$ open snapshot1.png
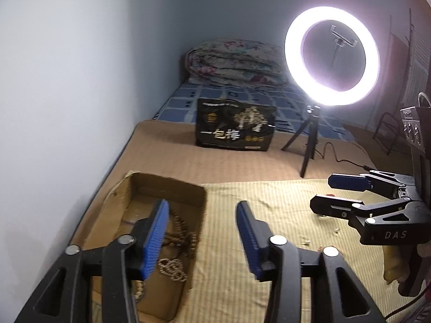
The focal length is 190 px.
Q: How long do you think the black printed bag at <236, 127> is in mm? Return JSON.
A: {"answer_mm": 234}
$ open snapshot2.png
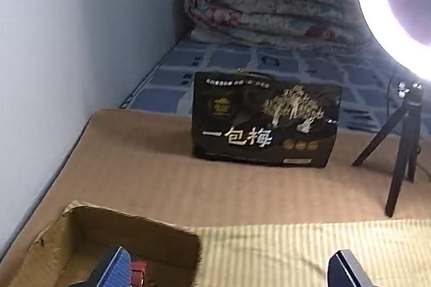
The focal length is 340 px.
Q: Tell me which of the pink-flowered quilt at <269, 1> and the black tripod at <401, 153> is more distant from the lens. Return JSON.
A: {"answer": "pink-flowered quilt"}
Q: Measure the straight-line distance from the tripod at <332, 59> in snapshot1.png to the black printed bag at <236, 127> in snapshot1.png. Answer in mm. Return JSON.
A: {"answer_mm": 338}
